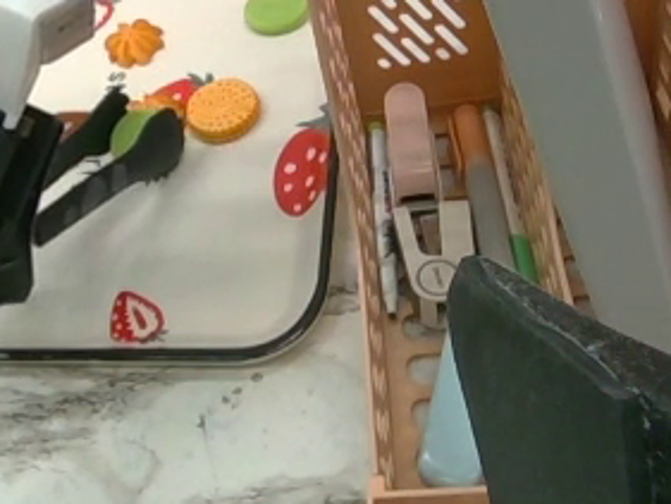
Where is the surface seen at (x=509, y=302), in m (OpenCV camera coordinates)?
(0.022, 0.006, 0.125)

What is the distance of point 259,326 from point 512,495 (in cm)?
37.6

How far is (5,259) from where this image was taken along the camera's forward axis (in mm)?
446

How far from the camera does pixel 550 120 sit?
0.723 ft

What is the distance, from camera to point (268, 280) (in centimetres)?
51.3

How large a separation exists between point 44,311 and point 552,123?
1.241 feet

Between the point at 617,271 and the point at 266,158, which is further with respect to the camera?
the point at 266,158

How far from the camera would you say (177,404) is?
19.00 inches

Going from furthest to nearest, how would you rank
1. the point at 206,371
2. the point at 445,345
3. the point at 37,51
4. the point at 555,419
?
the point at 206,371 → the point at 445,345 → the point at 37,51 → the point at 555,419

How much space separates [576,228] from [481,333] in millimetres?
126

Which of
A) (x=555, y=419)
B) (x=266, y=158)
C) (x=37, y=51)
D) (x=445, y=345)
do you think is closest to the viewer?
(x=555, y=419)

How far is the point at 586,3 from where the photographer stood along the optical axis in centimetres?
19.3

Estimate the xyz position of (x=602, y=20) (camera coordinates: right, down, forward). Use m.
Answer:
(0.059, -0.052, 0.214)

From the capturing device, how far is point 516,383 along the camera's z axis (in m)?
0.121

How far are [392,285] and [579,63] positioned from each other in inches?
11.03

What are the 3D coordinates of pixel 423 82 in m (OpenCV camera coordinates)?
(0.049, -0.095, 0.526)

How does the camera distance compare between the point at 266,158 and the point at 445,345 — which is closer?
the point at 445,345

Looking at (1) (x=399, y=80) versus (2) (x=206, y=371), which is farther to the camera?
(1) (x=399, y=80)

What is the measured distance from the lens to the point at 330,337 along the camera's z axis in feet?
1.614

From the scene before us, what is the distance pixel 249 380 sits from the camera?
484mm

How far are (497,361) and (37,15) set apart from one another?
0.312 meters

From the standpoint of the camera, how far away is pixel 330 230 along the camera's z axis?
1.671ft

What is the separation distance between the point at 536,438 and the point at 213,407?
1.239 ft
